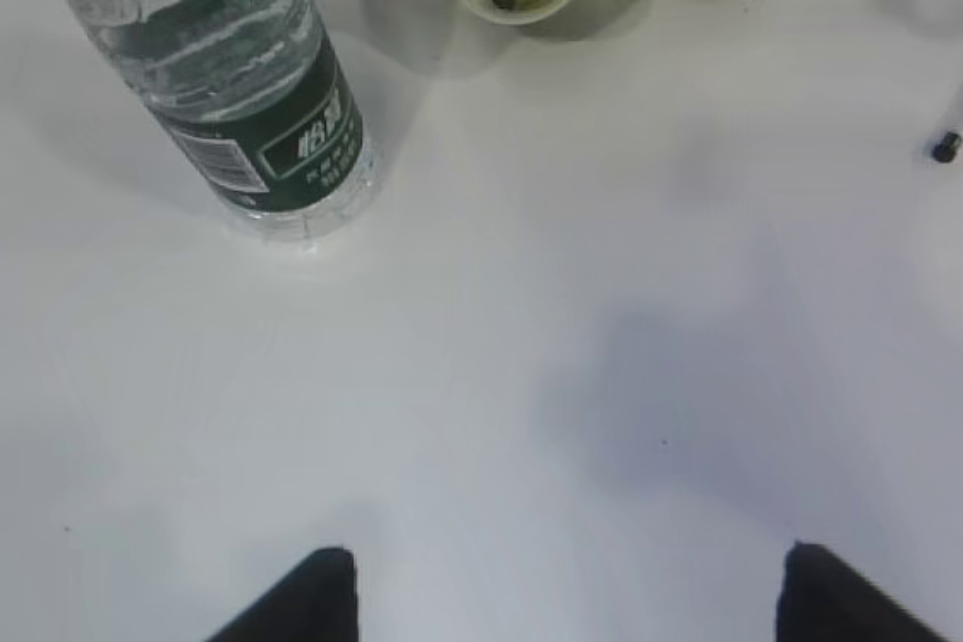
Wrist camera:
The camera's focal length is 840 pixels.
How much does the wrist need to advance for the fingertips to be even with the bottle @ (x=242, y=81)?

6 inches

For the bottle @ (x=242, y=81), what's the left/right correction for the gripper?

3 inches to the left

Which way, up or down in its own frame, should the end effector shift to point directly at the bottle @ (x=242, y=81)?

up

